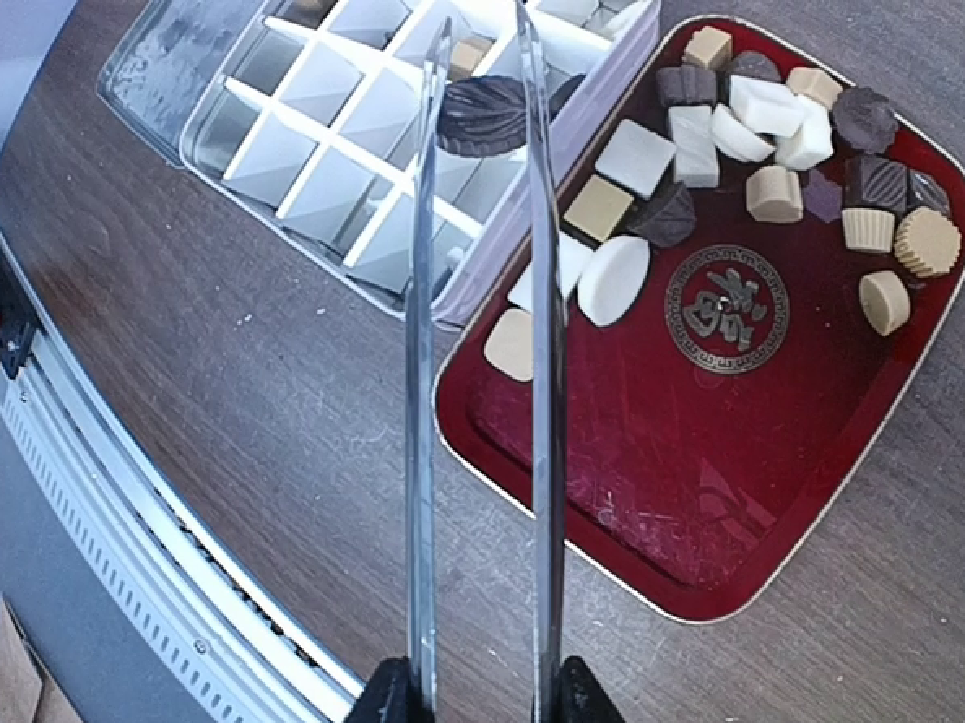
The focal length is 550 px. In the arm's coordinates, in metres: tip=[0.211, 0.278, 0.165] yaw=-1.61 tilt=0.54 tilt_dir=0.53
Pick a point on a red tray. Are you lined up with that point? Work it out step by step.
Red tray: at (702, 470)
Going straight down, the gripper lands at: (585, 521)
Error right in the picture ≈ 0.050 m
Error up in the picture ≈ 0.021 m
Picture right, in the arm's axes = (cos(yaw), sin(yaw)) = (cos(-1.61), sin(-1.61)) = (-0.039, -0.999)
Picture up, in the arm's axes = (-sin(yaw), cos(yaw)) = (0.999, -0.039)
Move = error right × picture right + error up × picture up = 0.050 × (-0.039, -0.999) + 0.021 × (0.999, -0.039) = (0.019, -0.051) m
Target = tip + move = (0.211, 0.278) + (0.019, -0.051) = (0.230, 0.227) m
Length of the move = √(0.019² + (-0.051)²) = 0.054 m
Lined up (within 0.02 m)? 0.054 ≥ 0.02, so no
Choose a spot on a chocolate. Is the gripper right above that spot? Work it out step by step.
Chocolate: at (865, 117)
Going straight down, the gripper lands at: (585, 521)
Error right in the picture ≈ 0.132 m
Error up in the picture ≈ 0.165 m
Picture right, in the arm's axes = (cos(yaw), sin(yaw)) = (cos(-1.61), sin(-1.61)) = (-0.039, -0.999)
Picture up, in the arm's axes = (-sin(yaw), cos(yaw)) = (0.999, -0.039)
Move = error right × picture right + error up × picture up = 0.132 × (-0.039, -0.999) + 0.165 × (0.999, -0.039) = (0.160, -0.138) m
Target = tip + move = (0.211, 0.278) + (0.160, -0.138) = (0.371, 0.140) m
Length of the move = √(0.160² + (-0.138)²) = 0.211 m
Lined up (within 0.02 m)? 0.211 ≥ 0.02, so no
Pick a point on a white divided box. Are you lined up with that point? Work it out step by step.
White divided box: at (301, 130)
Going straight down, the gripper lands at: (585, 521)
Error right in the picture ≈ -0.119 m
Error up in the picture ≈ 0.180 m
Picture right, in the arm's axes = (cos(yaw), sin(yaw)) = (cos(-1.61), sin(-1.61)) = (-0.039, -0.999)
Picture up, in the arm's axes = (-sin(yaw), cos(yaw)) = (0.999, -0.039)
Move = error right × picture right + error up × picture up = -0.119 × (-0.039, -0.999) + 0.180 × (0.999, -0.039) = (0.184, 0.112) m
Target = tip + move = (0.211, 0.278) + (0.184, 0.112) = (0.395, 0.390) m
Length of the move = √(0.184² + 0.112²) = 0.215 m
Lined up (within 0.02 m)? 0.215 ≥ 0.02, so no
